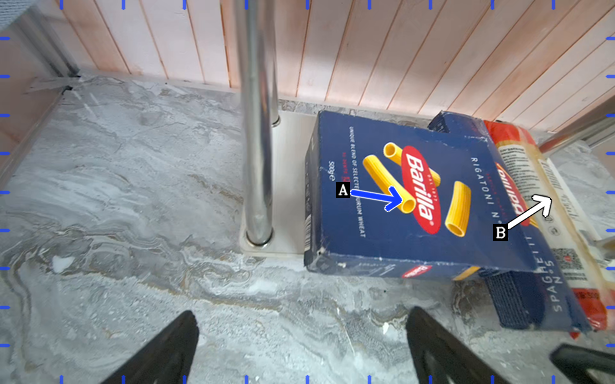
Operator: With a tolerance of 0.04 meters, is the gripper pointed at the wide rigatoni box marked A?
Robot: No
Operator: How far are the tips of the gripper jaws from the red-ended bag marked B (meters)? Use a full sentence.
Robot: The gap from the gripper tips to the red-ended bag marked B is around 0.376 meters.
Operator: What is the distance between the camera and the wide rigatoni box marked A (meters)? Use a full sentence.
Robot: The wide rigatoni box marked A appears at a camera distance of 0.190 meters.
